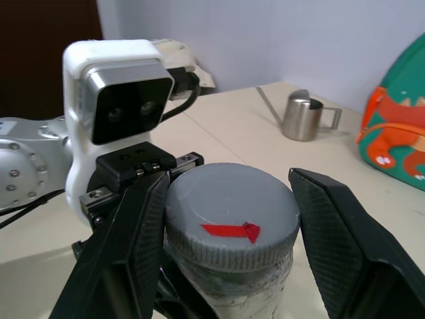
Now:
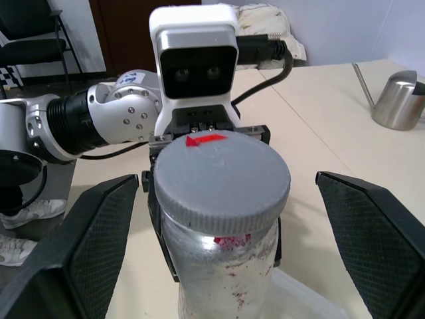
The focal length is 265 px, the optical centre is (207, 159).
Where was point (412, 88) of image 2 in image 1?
[308, 104]
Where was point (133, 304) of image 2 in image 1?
out of view
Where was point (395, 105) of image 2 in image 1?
[298, 120]
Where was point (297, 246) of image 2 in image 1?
hidden
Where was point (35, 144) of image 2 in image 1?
out of view
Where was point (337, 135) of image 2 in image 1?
[255, 154]
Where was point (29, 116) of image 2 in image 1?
out of view
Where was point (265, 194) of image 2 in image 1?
moved
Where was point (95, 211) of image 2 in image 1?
on the gripper
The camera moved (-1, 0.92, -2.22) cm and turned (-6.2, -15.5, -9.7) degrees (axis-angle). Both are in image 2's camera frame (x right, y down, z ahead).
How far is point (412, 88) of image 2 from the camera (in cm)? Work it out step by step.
In image 1: (308, 104)
Lens distortion: small
Without the rotation = (308, 104) rotated by (6.2, 15.5, 9.7) degrees = (419, 90)
Disparity in x = 419 − 412 = 7 px, too small to triangulate
Depth by eye ≈ 45.1 cm
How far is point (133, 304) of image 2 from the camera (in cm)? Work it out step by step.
In image 1: out of view, so can't triangulate
Depth by eye ≈ 25.0 cm
